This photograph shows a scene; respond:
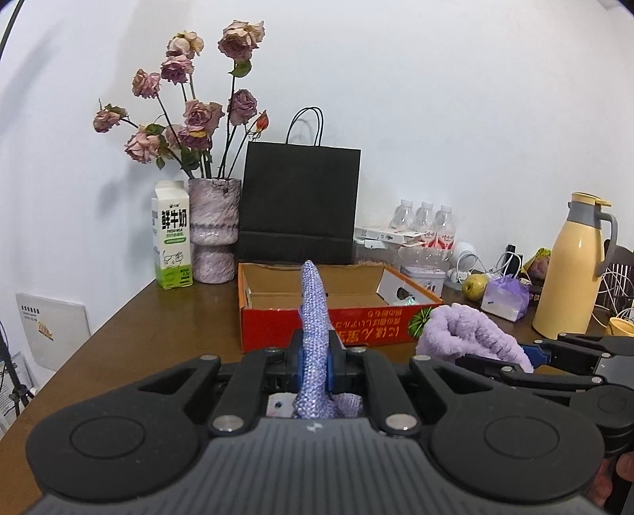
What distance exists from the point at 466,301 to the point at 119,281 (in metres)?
0.964

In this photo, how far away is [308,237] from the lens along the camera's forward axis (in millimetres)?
647

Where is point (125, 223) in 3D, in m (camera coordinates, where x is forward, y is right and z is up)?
(0.700, -0.536, 0.114)

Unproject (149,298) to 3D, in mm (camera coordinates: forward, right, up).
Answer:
(535, -339, -69)

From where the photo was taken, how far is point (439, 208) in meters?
0.769

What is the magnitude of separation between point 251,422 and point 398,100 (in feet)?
2.687

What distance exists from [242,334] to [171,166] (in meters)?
0.534

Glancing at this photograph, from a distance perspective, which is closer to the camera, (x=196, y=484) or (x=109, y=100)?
(x=196, y=484)

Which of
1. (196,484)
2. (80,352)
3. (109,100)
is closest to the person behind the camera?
(196,484)

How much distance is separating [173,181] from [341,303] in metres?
0.450

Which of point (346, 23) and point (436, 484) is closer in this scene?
point (436, 484)

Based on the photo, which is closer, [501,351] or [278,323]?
[501,351]

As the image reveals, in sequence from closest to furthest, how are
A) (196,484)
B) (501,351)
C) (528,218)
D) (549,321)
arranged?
1. (196,484)
2. (501,351)
3. (549,321)
4. (528,218)

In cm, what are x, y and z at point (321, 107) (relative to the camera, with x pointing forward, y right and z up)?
(67.5, 1.5, 39.7)

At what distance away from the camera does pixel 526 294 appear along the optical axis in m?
0.591

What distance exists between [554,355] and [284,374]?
19.5 cm

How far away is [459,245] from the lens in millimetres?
759

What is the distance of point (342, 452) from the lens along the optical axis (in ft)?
0.164

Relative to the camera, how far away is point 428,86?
67.6 cm

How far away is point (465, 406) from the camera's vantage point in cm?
6.0

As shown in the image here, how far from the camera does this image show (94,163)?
2.103 feet

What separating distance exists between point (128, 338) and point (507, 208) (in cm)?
103.2

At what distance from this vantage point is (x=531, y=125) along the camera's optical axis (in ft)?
2.372
